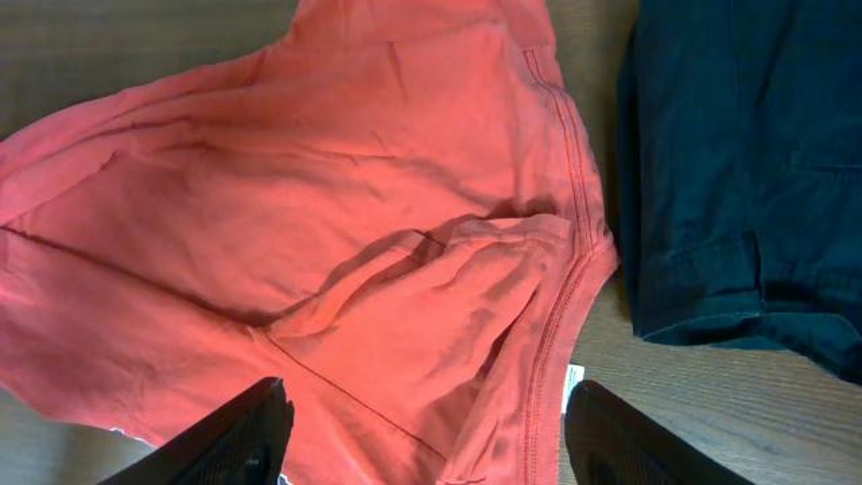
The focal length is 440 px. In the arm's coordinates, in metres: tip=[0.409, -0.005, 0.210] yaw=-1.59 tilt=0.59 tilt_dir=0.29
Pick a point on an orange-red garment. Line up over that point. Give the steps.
Orange-red garment: pixel (306, 216)
Spot straight below the gripper: (489, 334)
Error right in the picture ≈ -0.141 m
Error up in the picture ≈ 0.086 m
Picture right, in the arm's axes = (cos(yaw), sin(yaw)) = (cos(-1.59), sin(-1.59)) = (-0.019, -1.000)
Picture up, in the arm's axes = (-sin(yaw), cos(yaw)) = (1.000, -0.019)
Move = error right × picture right + error up × picture up = -0.141 × (-0.019, -1.000) + 0.086 × (1.000, -0.019) = (0.089, 0.139) m
Goal = tip + move = (0.409, -0.005) + (0.089, 0.139) = (0.498, 0.134) m
Distance to move = √(0.089² + 0.139²) = 0.165 m
Lined up already (within 0.02 m)? 0.165 ≥ 0.02, so no
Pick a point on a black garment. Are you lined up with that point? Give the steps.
Black garment: pixel (741, 154)
Spot straight below the gripper: (489, 334)
Error right in the picture ≈ 0.137 m
Error up in the picture ≈ 0.100 m
Picture right, in the arm's axes = (cos(yaw), sin(yaw)) = (cos(-1.59), sin(-1.59)) = (-0.019, -1.000)
Picture up, in the arm's axes = (-sin(yaw), cos(yaw)) = (1.000, -0.019)
Move = error right × picture right + error up × picture up = 0.137 × (-0.019, -1.000) + 0.100 × (1.000, -0.019) = (0.097, -0.139) m
Goal = tip + move = (0.409, -0.005) + (0.097, -0.139) = (0.506, -0.144) m
Distance to move = √(0.097² + (-0.139)²) = 0.169 m
Lined up (within 0.02 m)? 0.169 ≥ 0.02, so no
